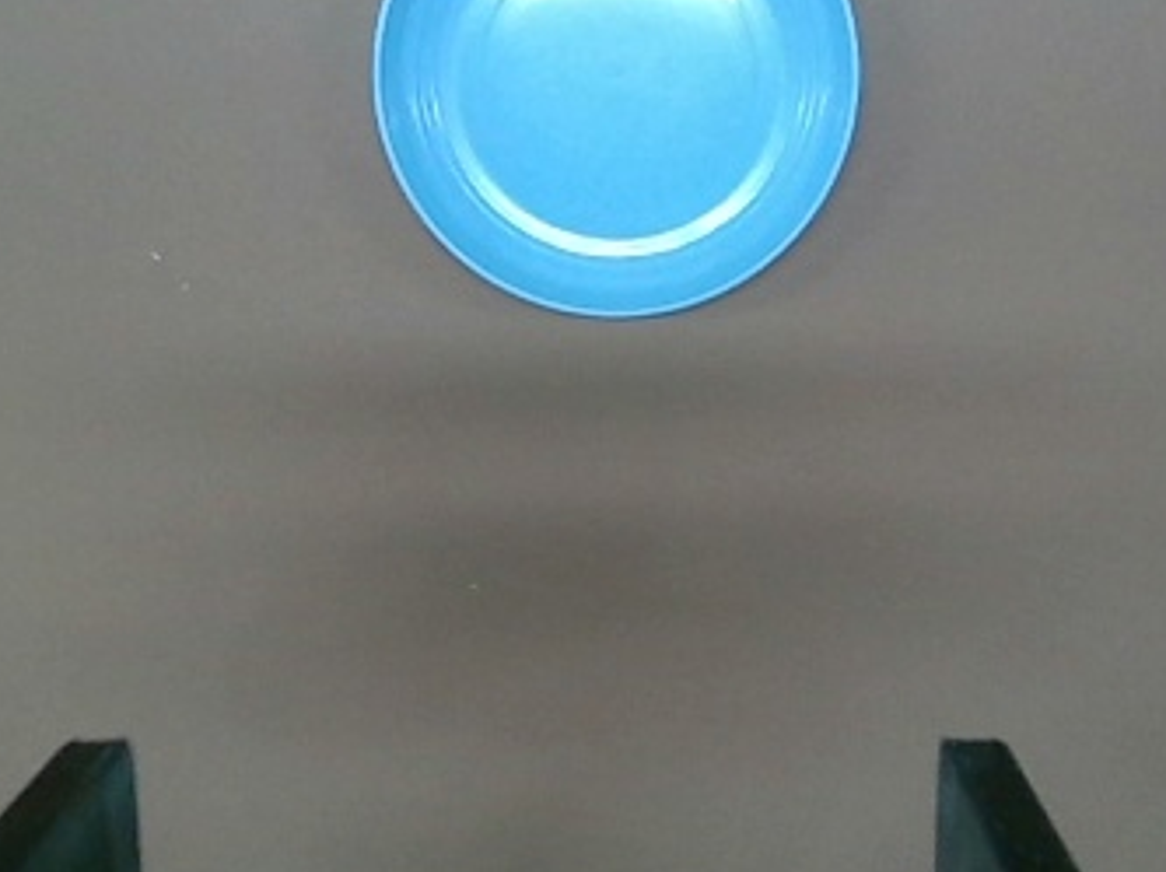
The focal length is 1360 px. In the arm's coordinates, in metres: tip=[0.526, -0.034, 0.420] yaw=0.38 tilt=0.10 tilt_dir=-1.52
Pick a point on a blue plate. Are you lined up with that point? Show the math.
Blue plate: at (621, 33)
Where the gripper would land: (632, 228)
Offset right in the picture ~ -0.004 m
Offset up in the picture ~ 0.081 m
Picture right, in the arm's axes = (cos(yaw), sin(yaw)) = (cos(0.38), sin(0.38)) = (0.929, 0.371)
Picture up, in the arm's axes = (-sin(yaw), cos(yaw)) = (-0.371, 0.929)
Move = offset right * picture right + offset up * picture up = -0.004 * (0.929, 0.371) + 0.081 * (-0.371, 0.929) = (-0.034, 0.074) m
Target = tip + move = (0.526, -0.034) + (-0.034, 0.074) = (0.492, 0.040) m
Length of the move = sqrt((-0.034)**2 + 0.074**2) = 0.081 m
Lined up (within 0.02 m)? 0.081 >= 0.02, so no
